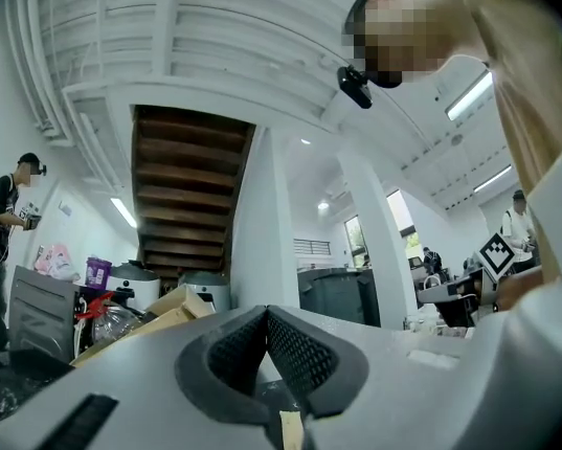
- lens-to-spot at pixel 410,172 distance: 2.31 meters
- lens-to-spot at pixel 253,231 distance: 1.52 meters
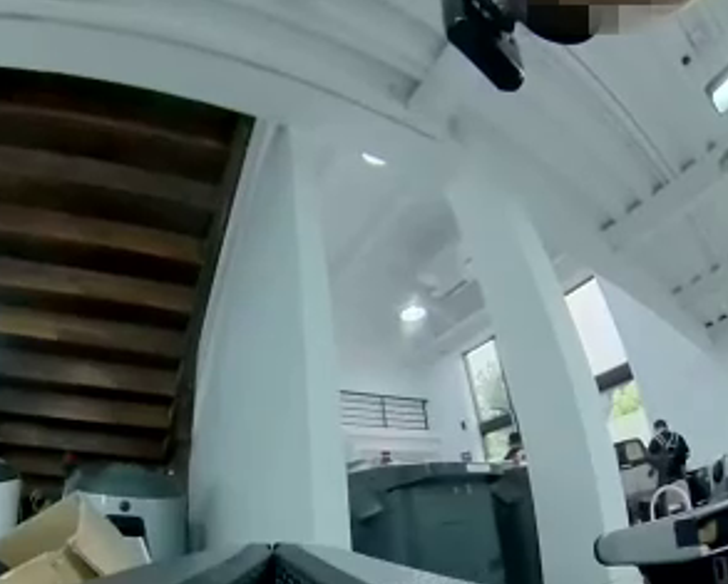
- lens-to-spot at pixel 346,53 distance: 1.61 meters
- lens-to-spot at pixel 18,113 distance: 1.16 meters
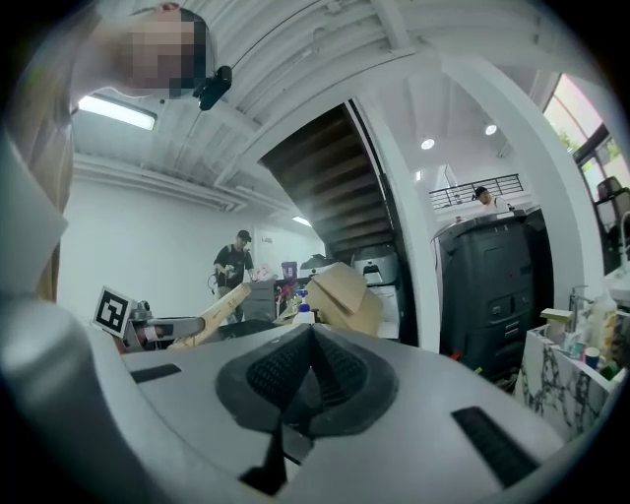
- lens-to-spot at pixel 404,173 distance: 0.76 meters
- lens-to-spot at pixel 423,336 distance: 0.63 meters
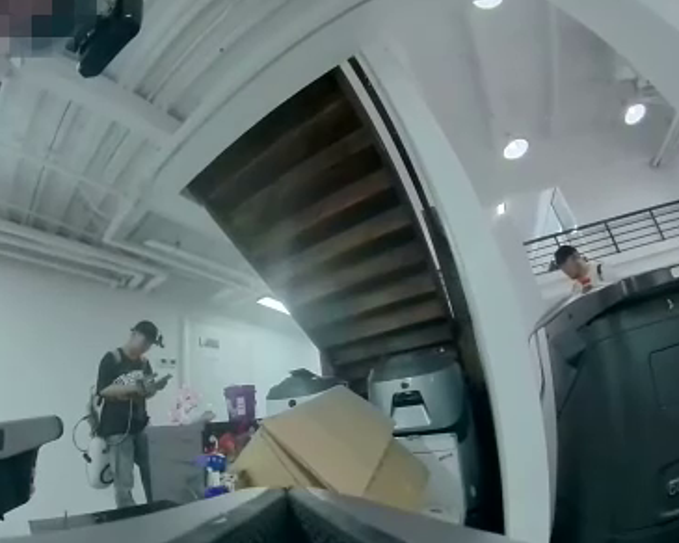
- lens-to-spot at pixel 95,348 distance: 2.04 meters
- lens-to-spot at pixel 387,274 distance: 2.20 meters
